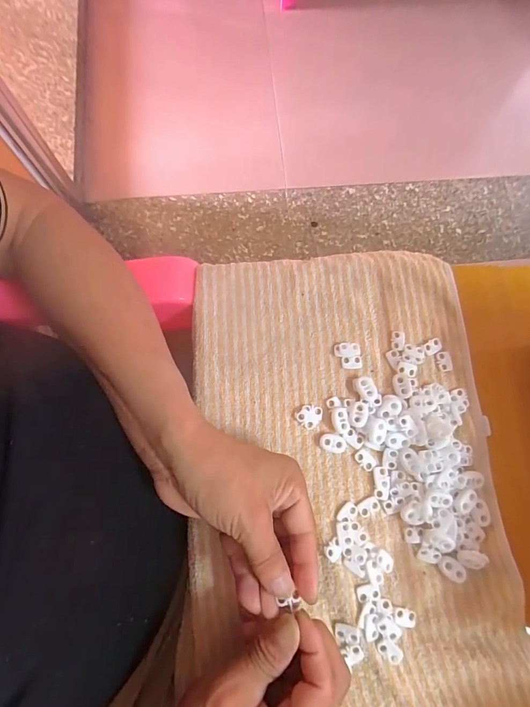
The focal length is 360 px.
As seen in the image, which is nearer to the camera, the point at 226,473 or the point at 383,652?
the point at 226,473

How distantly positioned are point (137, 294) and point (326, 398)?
0.180 metres

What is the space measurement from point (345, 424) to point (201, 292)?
0.579ft

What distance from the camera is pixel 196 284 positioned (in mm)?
341

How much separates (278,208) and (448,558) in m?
0.857

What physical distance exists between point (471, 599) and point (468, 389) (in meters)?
0.169

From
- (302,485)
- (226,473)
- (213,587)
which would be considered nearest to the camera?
(226,473)

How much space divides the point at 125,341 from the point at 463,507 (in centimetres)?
29.8

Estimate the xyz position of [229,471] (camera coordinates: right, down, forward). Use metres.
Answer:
(-0.022, 0.074, 0.226)

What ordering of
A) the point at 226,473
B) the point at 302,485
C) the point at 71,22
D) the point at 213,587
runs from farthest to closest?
the point at 71,22, the point at 213,587, the point at 302,485, the point at 226,473

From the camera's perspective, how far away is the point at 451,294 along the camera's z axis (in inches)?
13.71

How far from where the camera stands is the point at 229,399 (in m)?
0.317

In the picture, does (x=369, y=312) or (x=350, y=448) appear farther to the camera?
(x=369, y=312)

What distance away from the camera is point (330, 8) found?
1.239m

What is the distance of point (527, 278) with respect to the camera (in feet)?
1.162

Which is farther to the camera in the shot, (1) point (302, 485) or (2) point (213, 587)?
(2) point (213, 587)

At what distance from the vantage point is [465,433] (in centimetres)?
31.5

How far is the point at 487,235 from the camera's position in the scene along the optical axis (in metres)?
0.955

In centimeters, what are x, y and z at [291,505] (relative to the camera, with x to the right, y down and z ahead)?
(1.9, 10.6, 25.2)

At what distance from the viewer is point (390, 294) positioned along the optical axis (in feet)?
1.145

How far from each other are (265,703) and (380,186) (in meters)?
1.047

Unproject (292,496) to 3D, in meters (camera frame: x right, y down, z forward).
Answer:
(0.019, 0.100, 0.251)

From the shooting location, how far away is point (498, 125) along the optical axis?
54.78 inches
